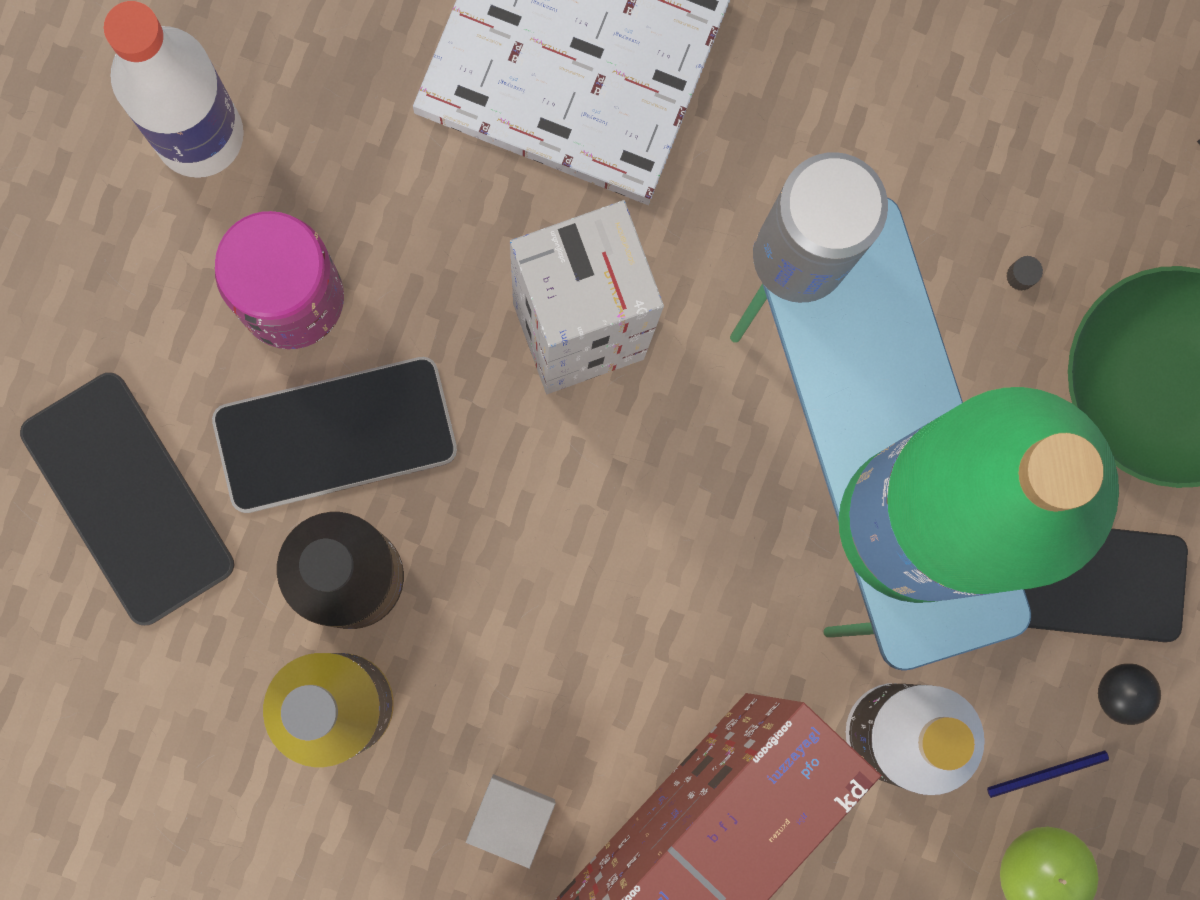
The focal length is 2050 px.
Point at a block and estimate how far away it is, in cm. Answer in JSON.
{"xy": [511, 821], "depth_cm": 128.5}
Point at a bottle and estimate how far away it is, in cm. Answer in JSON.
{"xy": [339, 571], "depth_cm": 117.0}
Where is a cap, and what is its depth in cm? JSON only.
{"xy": [1024, 273], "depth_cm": 135.5}
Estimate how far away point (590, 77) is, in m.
1.358
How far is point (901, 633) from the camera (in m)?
1.115
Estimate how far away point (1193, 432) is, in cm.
136.4
